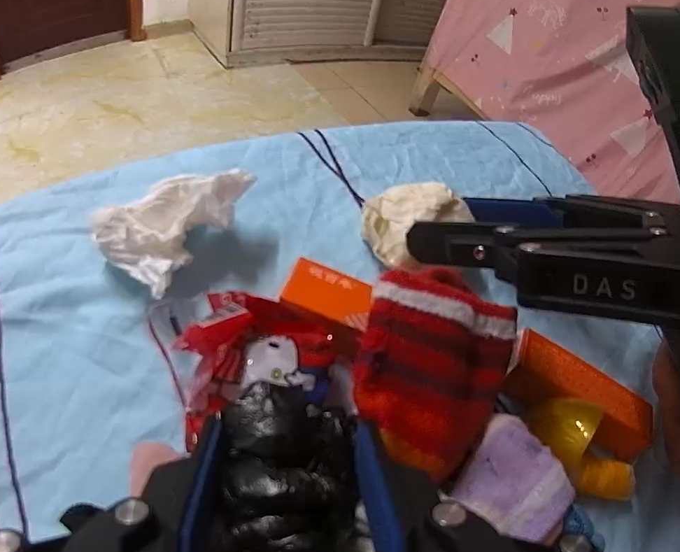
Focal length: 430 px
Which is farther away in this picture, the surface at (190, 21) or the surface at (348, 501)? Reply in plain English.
The surface at (190, 21) is the farther one.
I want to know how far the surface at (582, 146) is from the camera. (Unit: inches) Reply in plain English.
It's 48.7 inches away.
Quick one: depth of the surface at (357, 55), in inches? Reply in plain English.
That's 83.3 inches.
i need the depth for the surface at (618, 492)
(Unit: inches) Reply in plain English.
The depth is 6.0 inches.
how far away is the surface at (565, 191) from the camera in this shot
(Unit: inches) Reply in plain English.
Roughly 12.4 inches.
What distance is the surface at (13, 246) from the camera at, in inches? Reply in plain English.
It's about 6.9 inches away.
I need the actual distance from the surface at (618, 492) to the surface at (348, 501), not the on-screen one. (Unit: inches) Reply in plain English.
Close to 5.7 inches.
